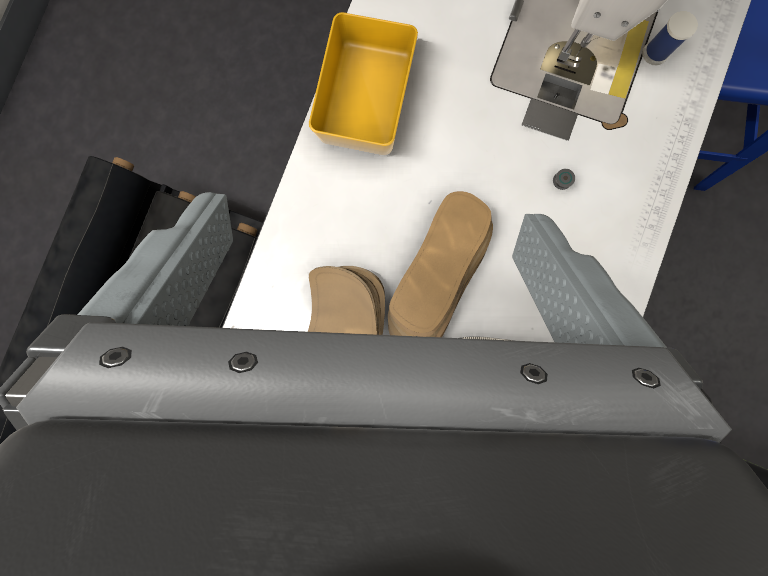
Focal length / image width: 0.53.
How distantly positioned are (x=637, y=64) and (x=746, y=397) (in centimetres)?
119.3

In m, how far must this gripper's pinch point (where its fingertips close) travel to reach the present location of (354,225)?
0.41

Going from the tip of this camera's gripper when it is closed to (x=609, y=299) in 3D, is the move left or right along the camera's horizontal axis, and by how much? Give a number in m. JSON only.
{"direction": "right", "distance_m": 0.065}

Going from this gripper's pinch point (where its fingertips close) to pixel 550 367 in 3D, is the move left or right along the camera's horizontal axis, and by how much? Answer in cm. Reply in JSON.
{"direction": "right", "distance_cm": 3.3}

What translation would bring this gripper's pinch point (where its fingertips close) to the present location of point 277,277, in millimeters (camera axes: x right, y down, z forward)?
(-140, 10, 401)

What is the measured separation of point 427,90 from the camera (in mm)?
573

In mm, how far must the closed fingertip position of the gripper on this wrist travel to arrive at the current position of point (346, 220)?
411

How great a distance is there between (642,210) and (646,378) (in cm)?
57.0

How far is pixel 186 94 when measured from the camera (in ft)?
4.55

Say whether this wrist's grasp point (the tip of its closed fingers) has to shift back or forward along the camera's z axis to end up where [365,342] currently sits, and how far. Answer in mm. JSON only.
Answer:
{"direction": "back", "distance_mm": 85}

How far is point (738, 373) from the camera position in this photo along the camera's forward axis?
1.26 meters

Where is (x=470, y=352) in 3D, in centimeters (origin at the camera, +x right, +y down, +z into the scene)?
(1.6, 1.2, 7.7)

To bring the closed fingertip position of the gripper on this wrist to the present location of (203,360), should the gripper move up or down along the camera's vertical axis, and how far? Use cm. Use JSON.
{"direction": "down", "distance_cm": 3.6}

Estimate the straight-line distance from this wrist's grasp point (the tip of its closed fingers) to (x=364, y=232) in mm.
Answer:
404

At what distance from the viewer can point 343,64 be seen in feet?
1.89

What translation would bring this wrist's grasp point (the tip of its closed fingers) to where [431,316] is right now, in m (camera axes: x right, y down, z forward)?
(0.062, 0.059, 0.363)

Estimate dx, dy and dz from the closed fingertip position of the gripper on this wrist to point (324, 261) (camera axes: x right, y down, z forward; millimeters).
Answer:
(-77, -12, 400)

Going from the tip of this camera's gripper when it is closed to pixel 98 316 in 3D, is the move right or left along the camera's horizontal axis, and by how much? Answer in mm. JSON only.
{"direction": "left", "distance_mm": 59}

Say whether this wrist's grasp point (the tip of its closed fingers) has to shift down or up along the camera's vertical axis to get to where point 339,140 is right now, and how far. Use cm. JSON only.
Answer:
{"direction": "up", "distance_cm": 16.5}

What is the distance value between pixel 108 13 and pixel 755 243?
2.22 m
